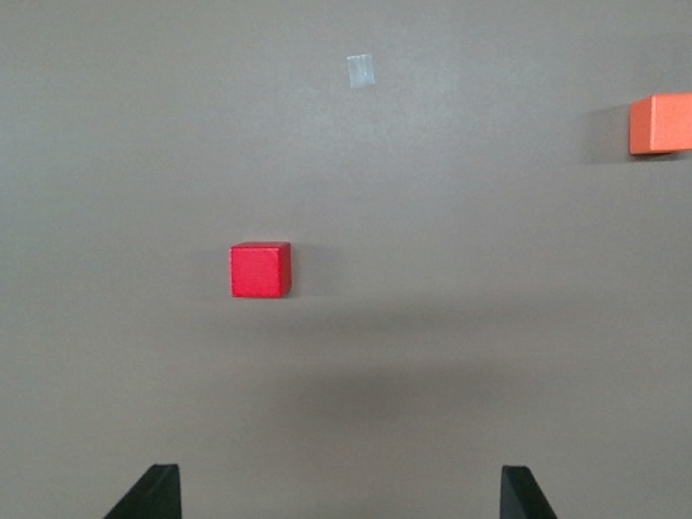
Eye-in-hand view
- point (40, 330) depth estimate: 23.7 in.
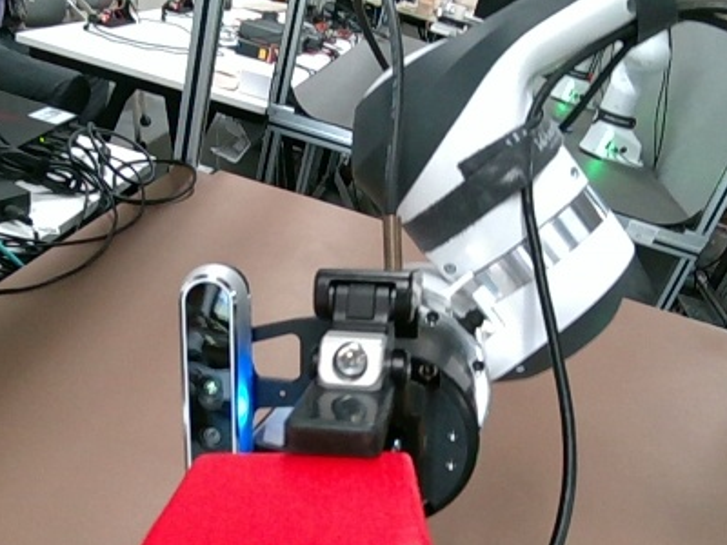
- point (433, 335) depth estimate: 12.6 in.
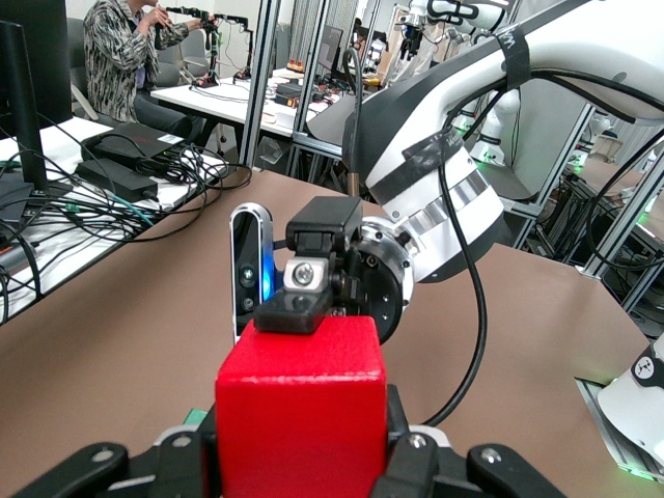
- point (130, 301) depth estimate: 27.4 in.
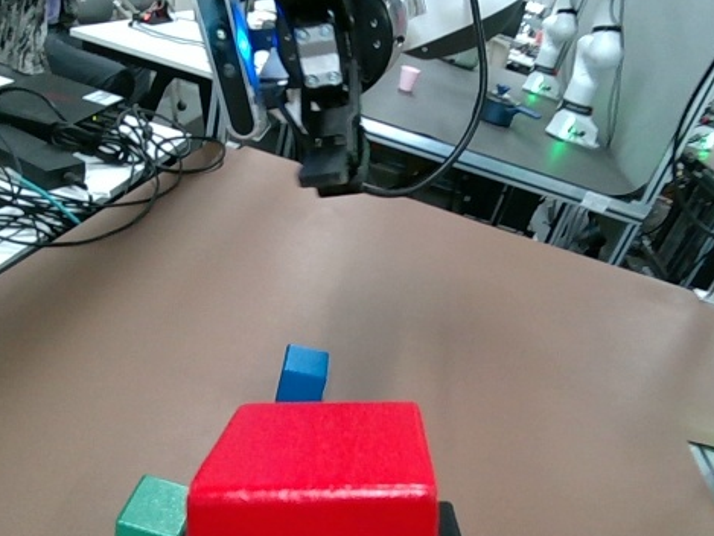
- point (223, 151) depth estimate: 54.9 in.
